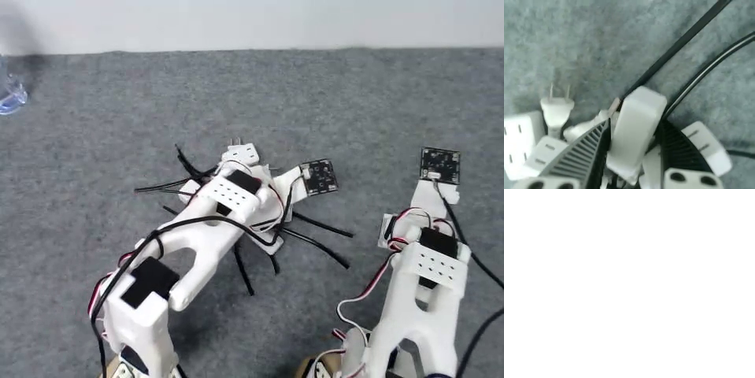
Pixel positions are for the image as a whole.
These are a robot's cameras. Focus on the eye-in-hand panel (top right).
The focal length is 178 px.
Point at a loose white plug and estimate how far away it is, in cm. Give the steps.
Position in the image: (557, 110)
Edge pixels: (540, 102), (569, 115)
Apparent span = sqrt((569 - 540)^2 + (115 - 102)^2) = 32 px
Physical span: about 2.5 cm
Depth = focal length * physical span / apparent span = 178 * 2.5 / 32 = 13.9 cm
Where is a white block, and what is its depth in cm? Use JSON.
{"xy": [639, 108], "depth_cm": 10.4}
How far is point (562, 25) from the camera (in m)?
0.128
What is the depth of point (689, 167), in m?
0.082
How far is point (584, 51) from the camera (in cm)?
12.9
